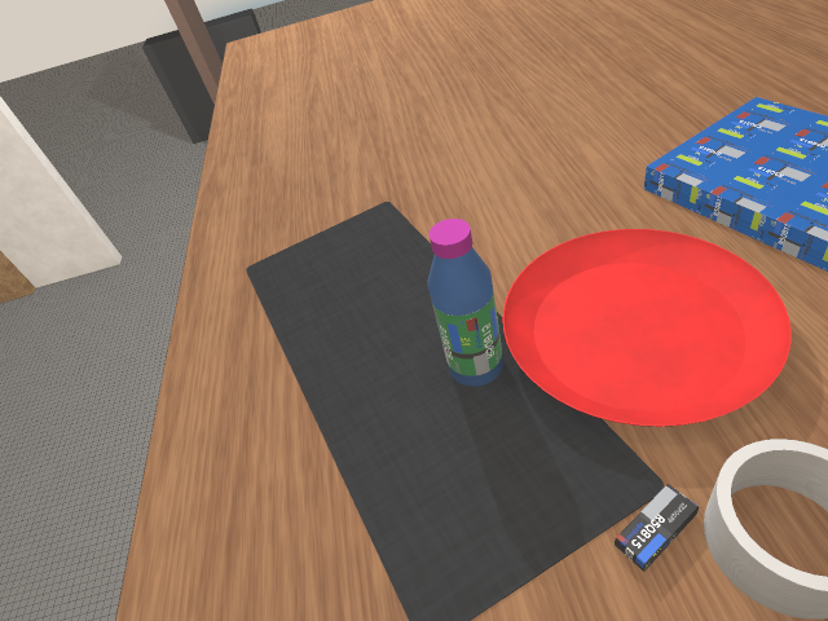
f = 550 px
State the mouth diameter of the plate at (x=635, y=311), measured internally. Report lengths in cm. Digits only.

22

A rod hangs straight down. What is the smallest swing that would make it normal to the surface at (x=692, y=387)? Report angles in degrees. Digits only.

0

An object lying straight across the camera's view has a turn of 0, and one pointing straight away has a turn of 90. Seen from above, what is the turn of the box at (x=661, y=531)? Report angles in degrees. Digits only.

38

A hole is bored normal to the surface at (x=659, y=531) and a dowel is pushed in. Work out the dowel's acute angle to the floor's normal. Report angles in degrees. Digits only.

0

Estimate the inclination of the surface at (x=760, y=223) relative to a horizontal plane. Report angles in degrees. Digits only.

90

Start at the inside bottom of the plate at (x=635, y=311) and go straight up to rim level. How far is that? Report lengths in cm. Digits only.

2

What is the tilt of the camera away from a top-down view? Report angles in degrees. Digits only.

46

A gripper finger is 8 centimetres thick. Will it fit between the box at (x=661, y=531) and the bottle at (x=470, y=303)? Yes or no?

Yes

